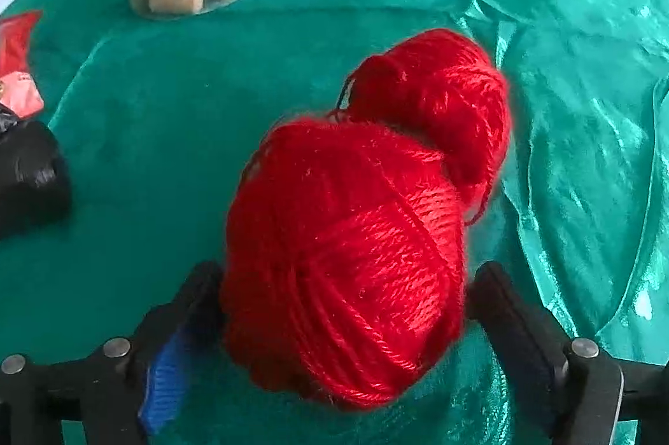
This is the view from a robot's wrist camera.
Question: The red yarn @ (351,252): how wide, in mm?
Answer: 55 mm

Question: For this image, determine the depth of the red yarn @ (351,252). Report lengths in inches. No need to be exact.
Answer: 3 in

